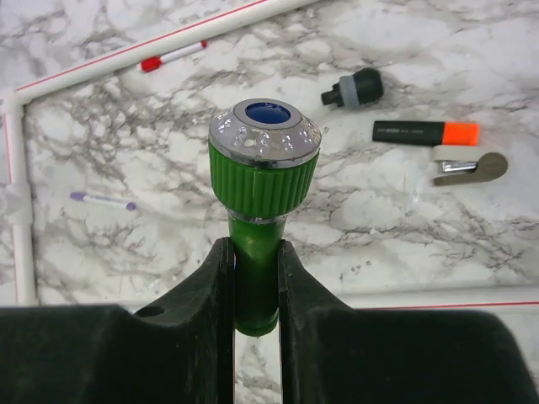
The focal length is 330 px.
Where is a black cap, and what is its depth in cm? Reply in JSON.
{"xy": [354, 88], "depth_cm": 35.7}
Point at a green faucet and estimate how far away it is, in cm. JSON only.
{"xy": [263, 168], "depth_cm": 10.0}
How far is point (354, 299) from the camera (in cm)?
38.7
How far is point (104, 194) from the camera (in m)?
0.510
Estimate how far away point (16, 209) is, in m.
0.546
